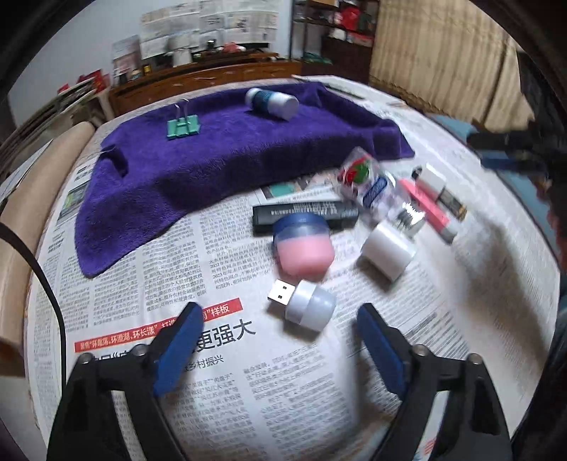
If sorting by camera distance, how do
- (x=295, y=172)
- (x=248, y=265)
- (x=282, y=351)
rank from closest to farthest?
1. (x=282, y=351)
2. (x=248, y=265)
3. (x=295, y=172)

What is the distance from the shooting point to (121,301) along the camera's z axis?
0.382 ft

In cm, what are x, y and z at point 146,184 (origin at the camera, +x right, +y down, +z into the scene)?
(-9.9, -4.6, 13.4)

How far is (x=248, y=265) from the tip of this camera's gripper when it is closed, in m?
0.031

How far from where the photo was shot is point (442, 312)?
0.119 meters

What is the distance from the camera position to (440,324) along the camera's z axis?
0.114 m

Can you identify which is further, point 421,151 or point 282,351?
point 421,151

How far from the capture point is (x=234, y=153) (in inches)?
5.93

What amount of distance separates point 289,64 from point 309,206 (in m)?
2.273

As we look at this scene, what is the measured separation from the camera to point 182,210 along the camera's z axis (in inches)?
6.23

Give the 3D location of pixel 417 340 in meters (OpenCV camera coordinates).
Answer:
(0.087, 0.060, 0.109)

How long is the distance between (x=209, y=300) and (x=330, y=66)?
2.719 m

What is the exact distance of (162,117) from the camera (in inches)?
9.62

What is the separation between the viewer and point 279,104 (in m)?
0.239

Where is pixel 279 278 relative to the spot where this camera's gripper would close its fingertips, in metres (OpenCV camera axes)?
(0.000, -0.015, 0.003)

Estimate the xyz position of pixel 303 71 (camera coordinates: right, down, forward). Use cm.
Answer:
(25.3, -185.3, 173.9)

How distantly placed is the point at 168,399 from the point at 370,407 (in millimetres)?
111

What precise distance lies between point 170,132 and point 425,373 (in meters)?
0.323

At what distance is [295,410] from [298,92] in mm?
411

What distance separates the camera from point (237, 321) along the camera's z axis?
11.7cm

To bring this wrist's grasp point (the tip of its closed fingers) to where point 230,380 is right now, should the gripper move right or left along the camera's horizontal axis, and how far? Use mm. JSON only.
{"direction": "left", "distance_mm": 26}

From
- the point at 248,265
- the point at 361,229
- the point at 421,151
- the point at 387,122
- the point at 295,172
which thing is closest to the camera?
the point at 248,265

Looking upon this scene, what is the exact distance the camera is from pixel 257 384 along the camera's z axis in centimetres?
9.7

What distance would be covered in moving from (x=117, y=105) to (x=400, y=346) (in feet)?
7.401

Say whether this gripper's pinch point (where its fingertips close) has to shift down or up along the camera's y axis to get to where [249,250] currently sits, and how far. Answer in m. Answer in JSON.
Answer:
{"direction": "up", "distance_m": 0.032}
